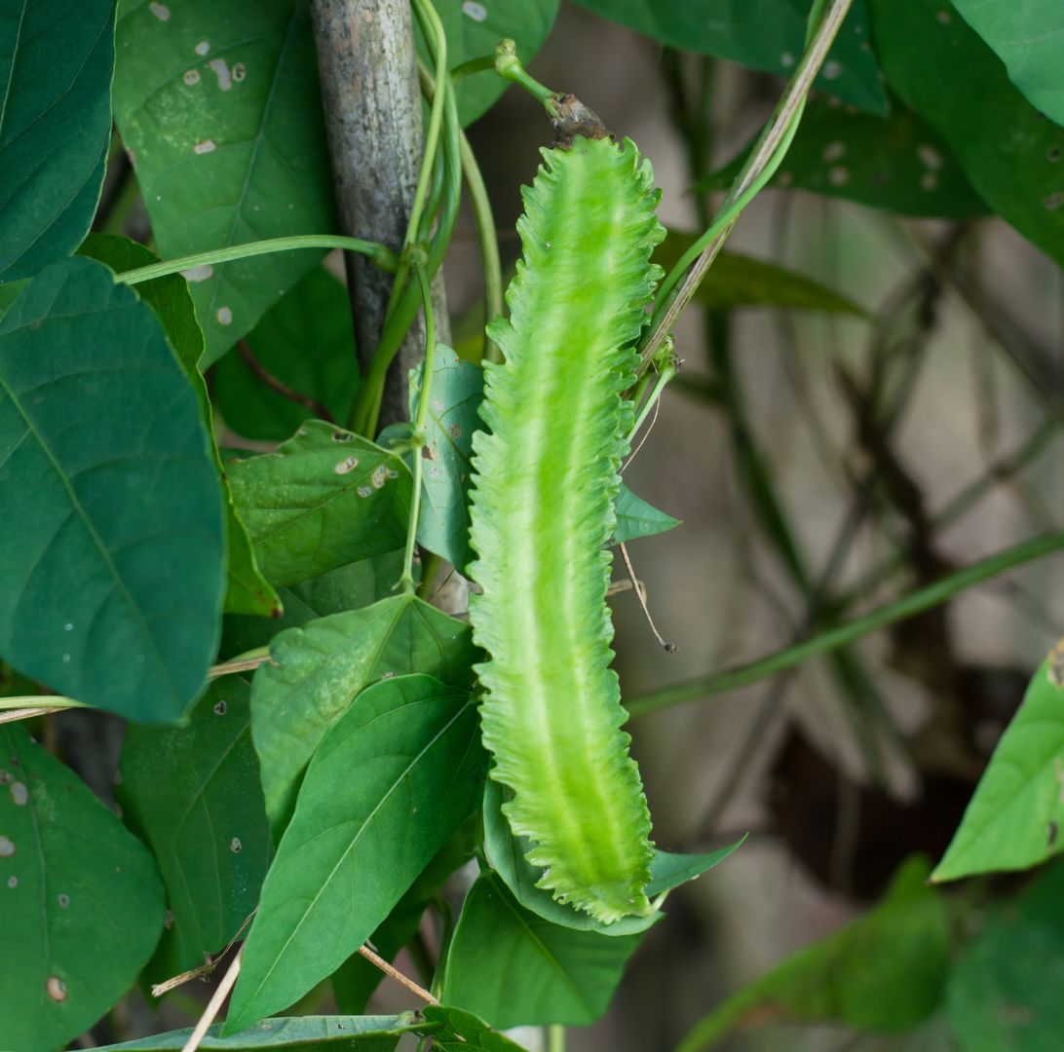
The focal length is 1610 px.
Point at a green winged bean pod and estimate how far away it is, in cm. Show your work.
Position in the image: (565, 523)
Opposite edges: (559, 896), (576, 135)
Size in the image = √((576 - 559)² + (896 - 135)²) = 761 px
Physical size ≈ 16.0 cm
Depth = focal length · physical size / size in the image = 1610 · 16.0 / 761 = 33.9 cm
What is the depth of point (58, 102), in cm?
35.1
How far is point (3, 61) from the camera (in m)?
0.359
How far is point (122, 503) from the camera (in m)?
0.291
